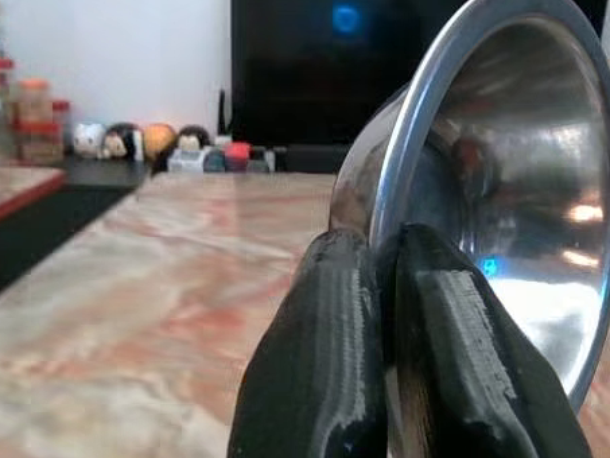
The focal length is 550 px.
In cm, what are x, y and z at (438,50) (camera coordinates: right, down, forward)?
(2.3, -3.1, 9.3)

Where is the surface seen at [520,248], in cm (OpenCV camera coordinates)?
(7.2, 0.7, 17.6)

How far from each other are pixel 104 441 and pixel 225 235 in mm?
347

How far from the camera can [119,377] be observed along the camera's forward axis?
0.37 meters

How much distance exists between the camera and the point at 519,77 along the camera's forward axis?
0.14m

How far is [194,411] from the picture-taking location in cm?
33.6

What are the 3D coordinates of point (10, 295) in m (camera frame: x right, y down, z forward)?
(-0.255, 0.058, 0.488)

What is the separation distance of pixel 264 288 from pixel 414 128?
16.57 inches

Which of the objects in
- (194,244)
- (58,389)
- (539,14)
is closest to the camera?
(539,14)

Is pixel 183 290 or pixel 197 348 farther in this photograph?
pixel 183 290

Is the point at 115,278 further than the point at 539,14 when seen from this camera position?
Yes

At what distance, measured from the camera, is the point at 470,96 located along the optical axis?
152 millimetres

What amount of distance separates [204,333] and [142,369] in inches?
2.30

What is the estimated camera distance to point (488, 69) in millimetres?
140

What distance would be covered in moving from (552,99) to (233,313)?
347 millimetres

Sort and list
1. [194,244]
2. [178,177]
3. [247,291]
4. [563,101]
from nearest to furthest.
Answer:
[563,101], [247,291], [194,244], [178,177]

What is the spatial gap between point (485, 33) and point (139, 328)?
1.266ft

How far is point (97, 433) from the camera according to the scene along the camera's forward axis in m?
0.32

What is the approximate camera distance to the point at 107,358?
15.37 inches

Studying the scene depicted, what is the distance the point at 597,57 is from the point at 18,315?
454 millimetres

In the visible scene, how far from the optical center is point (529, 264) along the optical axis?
0.578 ft

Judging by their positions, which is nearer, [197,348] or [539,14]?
[539,14]

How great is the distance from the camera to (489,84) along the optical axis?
0.484 feet
